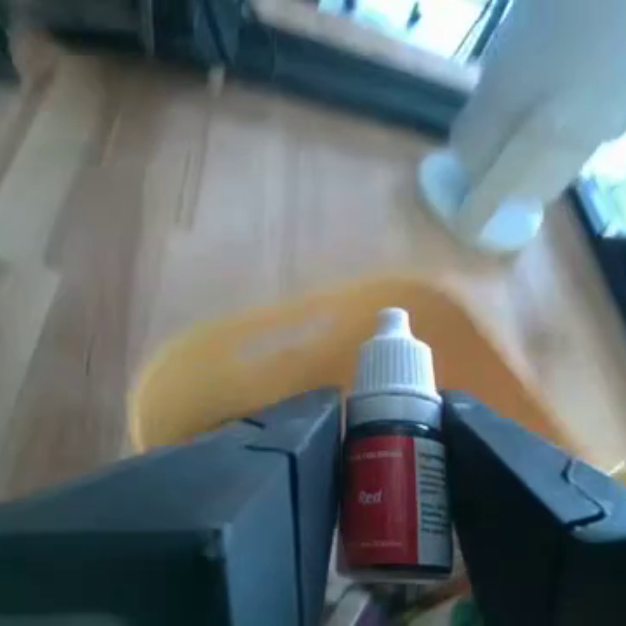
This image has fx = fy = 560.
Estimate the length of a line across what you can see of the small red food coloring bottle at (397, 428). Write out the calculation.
True size: about 5.1 cm
Edge pixels: (397, 308), (397, 583)
Apparent size = 583 - 308 = 275 px
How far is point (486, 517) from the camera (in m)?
0.08
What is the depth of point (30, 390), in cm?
23.1
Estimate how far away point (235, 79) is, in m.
0.42
